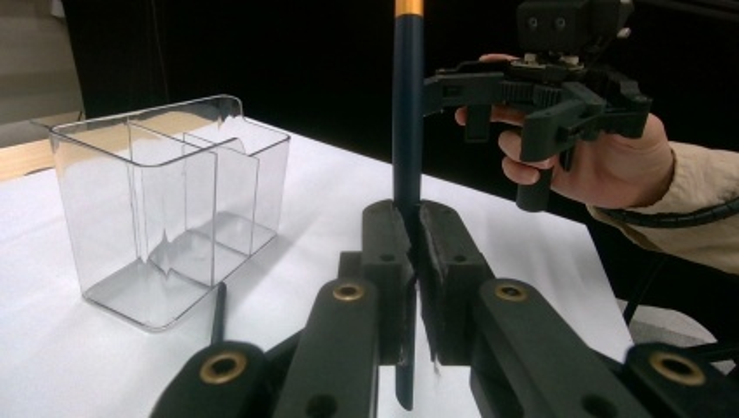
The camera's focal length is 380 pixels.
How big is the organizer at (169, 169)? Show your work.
True size ≈ 12.6 cm
Opposite edges: (70, 235), (280, 195)
Apparent size = sqrt((280 - 70)^2 + (235 - 195)^2) = 214 px
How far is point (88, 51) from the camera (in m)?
1.016
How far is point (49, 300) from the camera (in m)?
0.208
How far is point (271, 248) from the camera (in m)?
0.293
